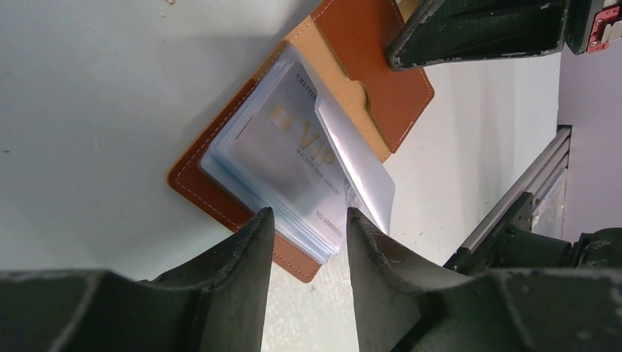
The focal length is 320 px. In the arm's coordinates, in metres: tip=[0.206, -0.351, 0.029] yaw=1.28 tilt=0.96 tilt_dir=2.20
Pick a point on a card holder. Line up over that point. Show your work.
Card holder: pixel (348, 29)
Spot straight below the gripper: (294, 209)
Offset right in the picture ≈ 0.034 m
Offset up in the picture ≈ 0.091 m
Picture right, in the arm's axes = (cos(yaw), sin(yaw)) = (cos(1.28), sin(1.28)) = (0.287, 0.958)
Picture up, in the arm's axes = (-sin(yaw), cos(yaw)) = (-0.958, 0.287)
Move = offset right × picture right + offset up × picture up = 0.034 × (0.287, 0.958) + 0.091 × (-0.958, 0.287) = (-0.077, 0.059) m
Target = tip + move = (0.206, -0.351) + (-0.077, 0.059) = (0.129, -0.292) m
Length of the move = √((-0.077)² + 0.059²) = 0.097 m
Lined up already (within 0.02 m)? 0.097 ≥ 0.02, so no
